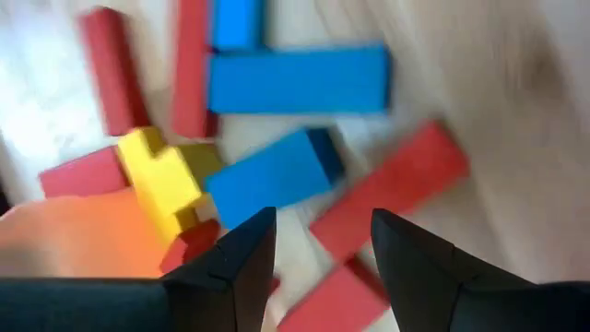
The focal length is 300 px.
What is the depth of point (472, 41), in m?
0.122
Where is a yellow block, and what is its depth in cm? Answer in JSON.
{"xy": [167, 170], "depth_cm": 15.8}
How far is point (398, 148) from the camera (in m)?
0.140
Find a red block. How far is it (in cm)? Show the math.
Location: (427, 165)
Edges: (328, 250), (453, 142)
Apparent size = √((453 − 328)² + (250 − 142)²) = 165 px
True size ≈ 7.4 cm
Depth = focal length × true size ÷ apparent size = 300 × 7.4 ÷ 165 = 13.5 cm
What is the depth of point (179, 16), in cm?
15.7
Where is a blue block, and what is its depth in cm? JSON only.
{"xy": [293, 171], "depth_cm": 13.6}
